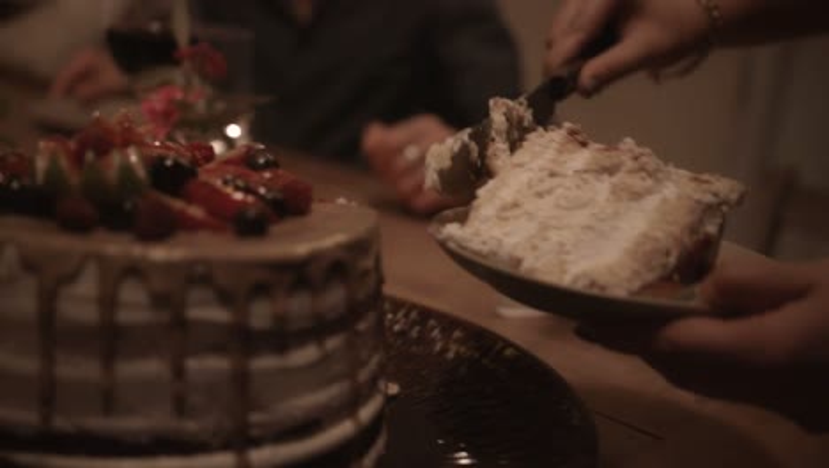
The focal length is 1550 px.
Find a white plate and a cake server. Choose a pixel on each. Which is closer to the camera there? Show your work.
White plate: pixel (567, 296), depth ≈ 83.0 cm
Cake server: pixel (475, 140), depth ≈ 96.0 cm
Comparison: 83.0 < 96.0
Closer to the camera: white plate
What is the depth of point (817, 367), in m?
0.81
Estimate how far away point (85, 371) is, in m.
0.78
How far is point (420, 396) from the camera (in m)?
0.97
